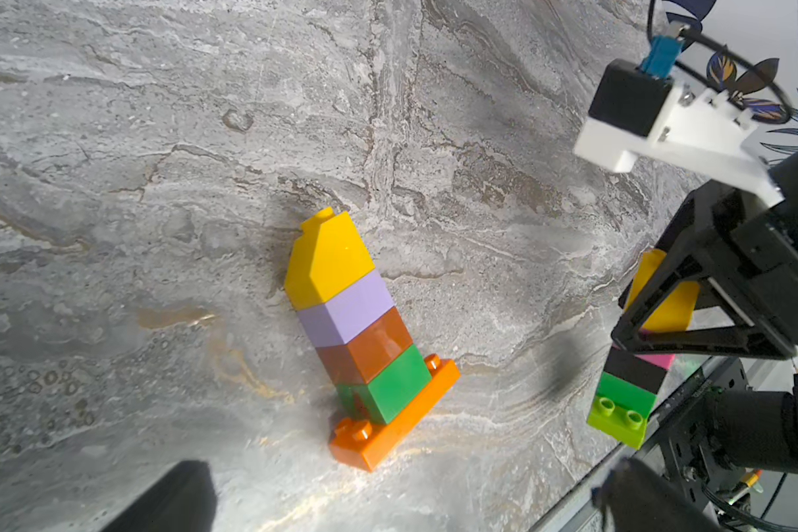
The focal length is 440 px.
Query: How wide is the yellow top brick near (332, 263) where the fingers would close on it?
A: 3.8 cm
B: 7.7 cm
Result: A
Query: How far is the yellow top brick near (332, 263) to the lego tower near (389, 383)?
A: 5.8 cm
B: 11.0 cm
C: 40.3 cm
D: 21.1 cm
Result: A
